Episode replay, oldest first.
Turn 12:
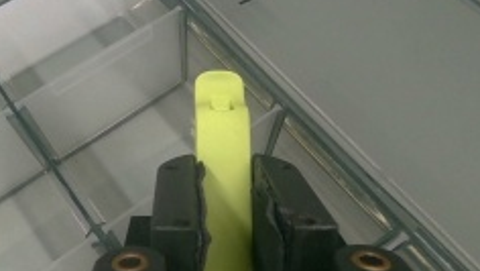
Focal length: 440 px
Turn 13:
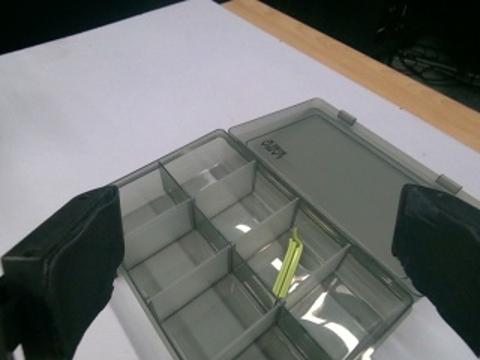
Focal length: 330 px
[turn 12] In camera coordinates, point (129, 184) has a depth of 16.1 cm.
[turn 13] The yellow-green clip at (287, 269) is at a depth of 24.6 cm.
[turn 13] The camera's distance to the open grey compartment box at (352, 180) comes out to 30.2 cm.
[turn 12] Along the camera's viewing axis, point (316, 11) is 19.7 cm out.
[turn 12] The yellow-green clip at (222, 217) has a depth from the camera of 9.0 cm.
